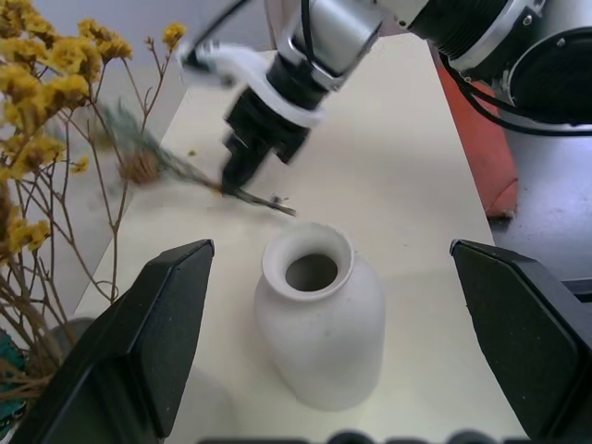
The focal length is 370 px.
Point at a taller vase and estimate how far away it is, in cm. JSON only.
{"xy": [319, 298], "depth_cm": 17.6}
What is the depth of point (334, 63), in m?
0.25
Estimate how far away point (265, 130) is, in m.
0.29
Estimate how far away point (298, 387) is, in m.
0.24
